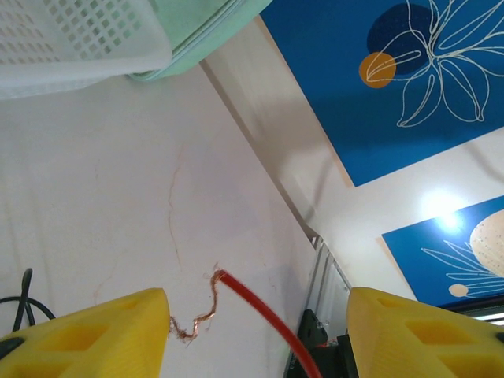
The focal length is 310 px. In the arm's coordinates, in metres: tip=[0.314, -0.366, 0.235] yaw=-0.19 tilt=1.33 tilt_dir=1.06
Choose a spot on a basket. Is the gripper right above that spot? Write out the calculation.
Basket: at (71, 39)
Spot straight below the gripper: below the image
Gap right in the image ≈ -0.087 m
Gap up in the image ≈ 0.299 m
Image right, in the arm's axes = (cos(yaw), sin(yaw)) = (cos(-0.19), sin(-0.19)) = (0.982, -0.189)
Image up, in the arm's axes = (-sin(yaw), cos(yaw)) = (0.189, 0.982)
Move = gap right · image right + gap up · image up = -0.087 · (0.982, -0.189) + 0.299 · (0.189, 0.982) = (-0.029, 0.310) m
Target = tip + move = (0.314, -0.366) + (-0.029, 0.310) = (0.285, -0.056) m
Distance to move = √((-0.029)² + 0.310²) = 0.311 m
Lined up (within 0.02 m)? 0.311 ≥ 0.02, so no
